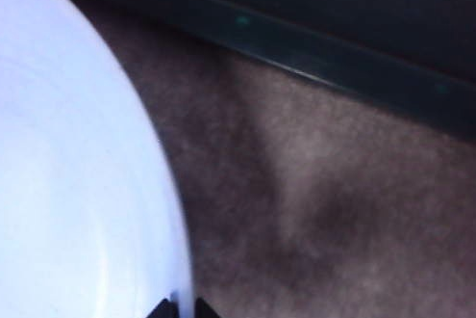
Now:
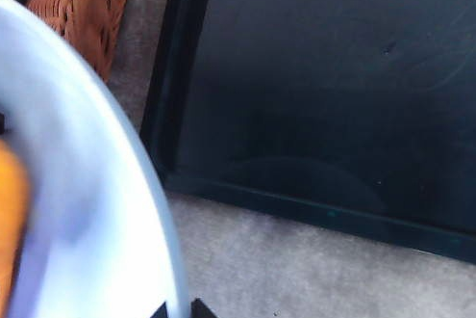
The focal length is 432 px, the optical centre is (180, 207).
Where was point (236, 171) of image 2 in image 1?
out of view
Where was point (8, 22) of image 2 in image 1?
out of view
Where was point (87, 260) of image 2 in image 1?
out of view
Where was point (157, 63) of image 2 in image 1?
out of view
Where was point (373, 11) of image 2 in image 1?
out of view
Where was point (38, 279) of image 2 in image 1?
out of view
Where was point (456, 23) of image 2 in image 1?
out of view
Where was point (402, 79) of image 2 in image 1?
out of view
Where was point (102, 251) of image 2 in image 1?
out of view
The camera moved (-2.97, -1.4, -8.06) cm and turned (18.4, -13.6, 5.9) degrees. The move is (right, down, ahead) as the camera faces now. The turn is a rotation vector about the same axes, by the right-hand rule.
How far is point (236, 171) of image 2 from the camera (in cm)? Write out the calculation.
In image 1: out of view, so can't triangulate
Depth: about 23.5 cm
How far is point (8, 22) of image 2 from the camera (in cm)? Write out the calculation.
In image 1: out of view, so can't triangulate
Depth: about 13.0 cm
